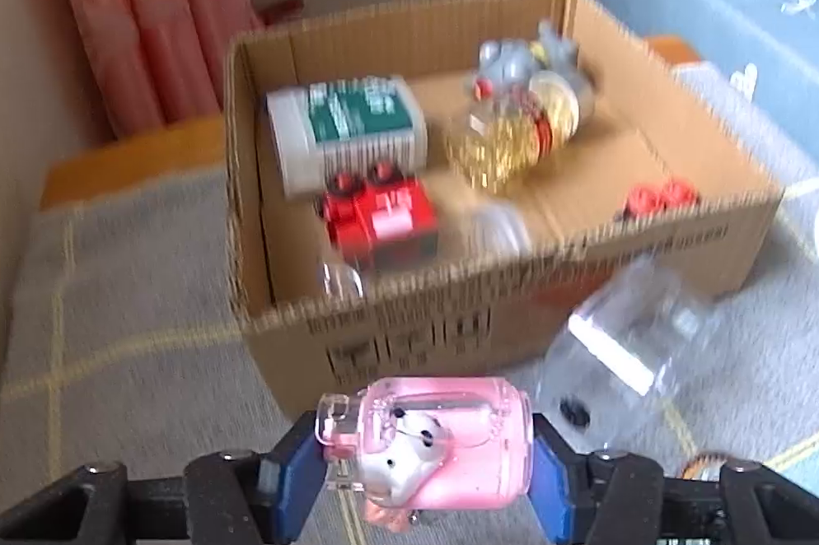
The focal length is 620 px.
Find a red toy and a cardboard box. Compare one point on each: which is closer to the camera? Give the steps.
Red toy: at (380, 220), depth ≈ 29.3 cm
Cardboard box: at (453, 316), depth ≈ 24.5 cm
Compare the depths: 24.5 < 29.3
Answer: cardboard box
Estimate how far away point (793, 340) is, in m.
0.291
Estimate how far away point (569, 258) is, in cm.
24.0
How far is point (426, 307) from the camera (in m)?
0.235
